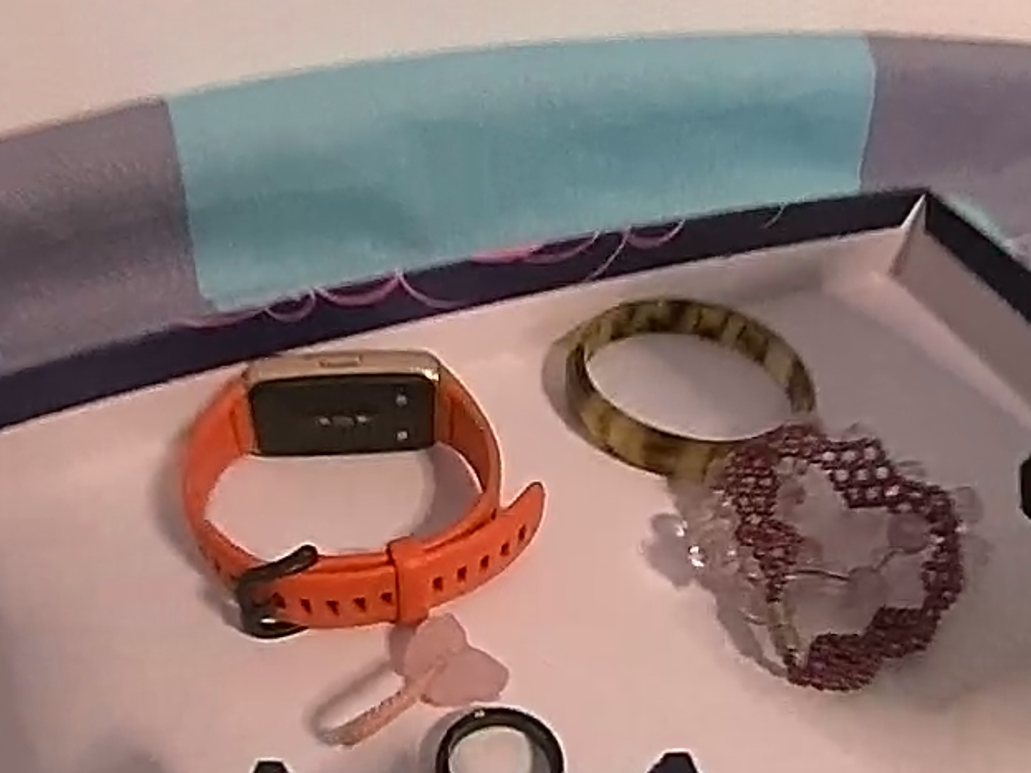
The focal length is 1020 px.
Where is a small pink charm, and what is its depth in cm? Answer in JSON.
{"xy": [445, 674], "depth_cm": 18.4}
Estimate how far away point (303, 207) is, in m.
0.289
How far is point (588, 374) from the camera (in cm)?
23.6
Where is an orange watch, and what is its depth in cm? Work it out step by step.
Position in the image: (354, 398)
Opposite edges: (209, 561), (482, 413)
Size in the image = sqrt((482 - 209)^2 + (561 - 413)^2) = 311 px
True size: about 6.5 cm
Distance = focal length * true size / size in the image = 1020 * 6.5 / 311 = 21.3 cm
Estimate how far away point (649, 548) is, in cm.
21.3
